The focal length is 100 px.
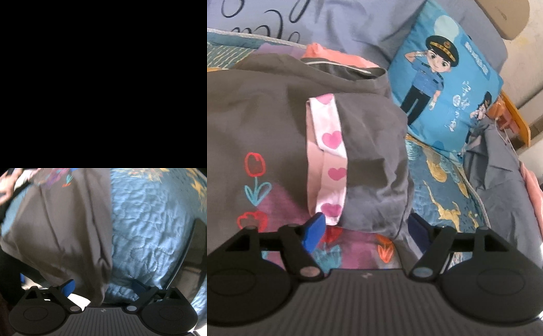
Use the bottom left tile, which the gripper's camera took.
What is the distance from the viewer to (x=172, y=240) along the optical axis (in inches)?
4.64

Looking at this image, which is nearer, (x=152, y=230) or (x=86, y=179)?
(x=152, y=230)

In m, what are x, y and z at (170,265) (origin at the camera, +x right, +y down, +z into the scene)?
(0.100, 0.013, 0.117)

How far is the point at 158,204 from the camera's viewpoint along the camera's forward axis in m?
0.126

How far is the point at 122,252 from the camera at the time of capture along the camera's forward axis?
13.5 cm

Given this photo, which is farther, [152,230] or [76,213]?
[76,213]

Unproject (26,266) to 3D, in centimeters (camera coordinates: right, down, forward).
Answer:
(-19.1, 2.4, 17.9)

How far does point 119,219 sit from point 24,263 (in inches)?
9.68

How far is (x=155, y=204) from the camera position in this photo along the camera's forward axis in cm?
12.7

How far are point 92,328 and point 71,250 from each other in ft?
0.436

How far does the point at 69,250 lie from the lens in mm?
153

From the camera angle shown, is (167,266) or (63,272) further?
(63,272)

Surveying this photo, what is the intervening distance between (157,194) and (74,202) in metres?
0.161

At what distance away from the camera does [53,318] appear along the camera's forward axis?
41mm

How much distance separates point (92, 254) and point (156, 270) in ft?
0.321

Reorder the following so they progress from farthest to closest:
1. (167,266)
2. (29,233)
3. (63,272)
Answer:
(29,233) > (63,272) > (167,266)

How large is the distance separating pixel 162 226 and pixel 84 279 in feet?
0.477

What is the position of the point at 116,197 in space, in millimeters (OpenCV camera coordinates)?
(22, -105, 142)

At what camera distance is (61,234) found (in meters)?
0.158

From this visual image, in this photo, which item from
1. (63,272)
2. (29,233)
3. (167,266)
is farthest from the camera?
(29,233)

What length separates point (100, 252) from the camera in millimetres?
142

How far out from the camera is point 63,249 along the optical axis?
6.11 inches

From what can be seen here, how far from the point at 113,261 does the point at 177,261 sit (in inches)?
4.03
